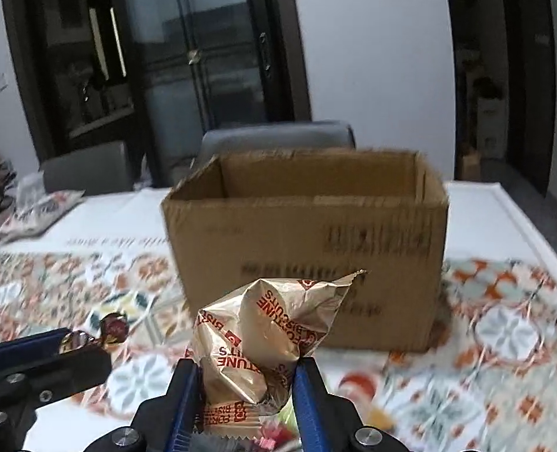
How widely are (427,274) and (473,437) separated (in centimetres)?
13.6

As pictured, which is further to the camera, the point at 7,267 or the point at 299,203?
the point at 7,267

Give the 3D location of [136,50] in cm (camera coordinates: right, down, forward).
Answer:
(-65.5, -87.4, 151.5)

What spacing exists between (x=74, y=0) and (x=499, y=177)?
3799 millimetres

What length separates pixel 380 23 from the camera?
3.930ft

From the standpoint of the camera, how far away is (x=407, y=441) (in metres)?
0.23

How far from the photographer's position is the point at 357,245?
0.869 ft

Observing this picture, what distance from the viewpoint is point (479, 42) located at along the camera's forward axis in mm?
3095

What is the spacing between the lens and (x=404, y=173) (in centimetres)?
37.2

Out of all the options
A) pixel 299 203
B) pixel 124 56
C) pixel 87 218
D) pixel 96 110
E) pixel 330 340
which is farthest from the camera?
pixel 96 110

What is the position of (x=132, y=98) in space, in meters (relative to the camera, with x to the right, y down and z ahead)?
(-0.707, -0.657, 1.631)

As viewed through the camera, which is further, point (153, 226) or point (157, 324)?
point (153, 226)

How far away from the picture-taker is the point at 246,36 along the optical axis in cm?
141.8

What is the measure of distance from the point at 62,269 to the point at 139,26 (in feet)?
4.65

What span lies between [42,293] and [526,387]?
2.103 feet

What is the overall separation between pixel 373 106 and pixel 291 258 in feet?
4.08

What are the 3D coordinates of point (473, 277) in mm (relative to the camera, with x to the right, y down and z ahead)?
(241, 56, 398)

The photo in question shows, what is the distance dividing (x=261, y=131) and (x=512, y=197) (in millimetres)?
2339

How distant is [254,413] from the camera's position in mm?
92

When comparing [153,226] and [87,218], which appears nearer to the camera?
[153,226]

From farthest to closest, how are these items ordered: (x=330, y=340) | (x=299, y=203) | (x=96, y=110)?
(x=96, y=110) → (x=330, y=340) → (x=299, y=203)

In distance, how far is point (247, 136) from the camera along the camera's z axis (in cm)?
81.6

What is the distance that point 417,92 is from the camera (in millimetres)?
1294
